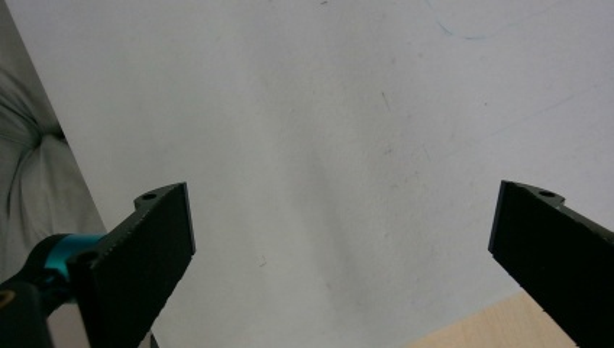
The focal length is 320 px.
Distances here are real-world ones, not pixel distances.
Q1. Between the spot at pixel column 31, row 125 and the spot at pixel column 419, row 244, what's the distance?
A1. 47.0 cm.

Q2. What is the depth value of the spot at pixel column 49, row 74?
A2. 24.2 cm.

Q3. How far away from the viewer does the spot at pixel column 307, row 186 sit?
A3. 24.5 cm.

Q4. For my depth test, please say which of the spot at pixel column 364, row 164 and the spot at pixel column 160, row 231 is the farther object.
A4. The spot at pixel column 364, row 164.

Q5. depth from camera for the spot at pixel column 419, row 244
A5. 24.6 cm.

